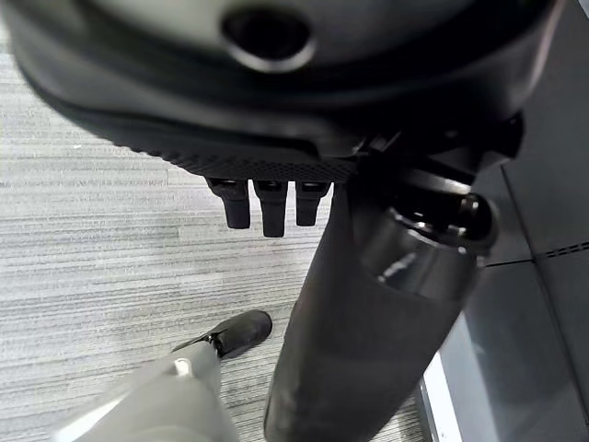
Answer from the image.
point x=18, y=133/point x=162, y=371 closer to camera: point x=162, y=371
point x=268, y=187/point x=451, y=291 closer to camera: point x=451, y=291
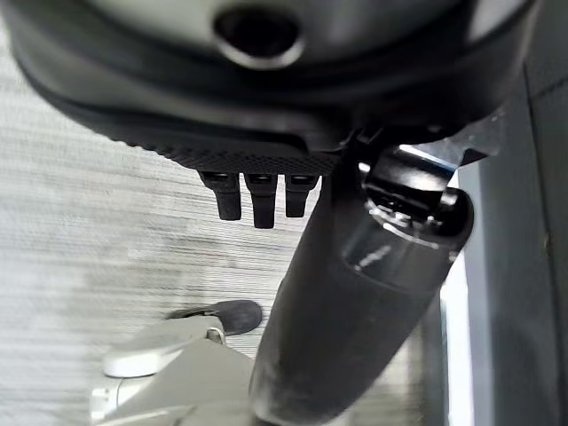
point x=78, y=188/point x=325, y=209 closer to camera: point x=325, y=209
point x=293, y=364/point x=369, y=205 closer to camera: point x=369, y=205
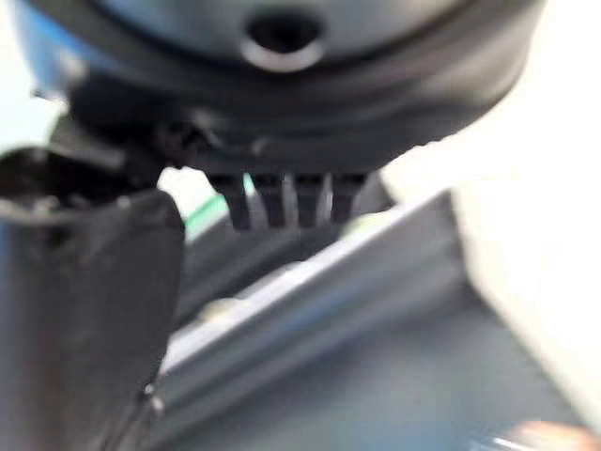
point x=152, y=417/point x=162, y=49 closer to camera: point x=162, y=49
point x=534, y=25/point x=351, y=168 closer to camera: point x=534, y=25
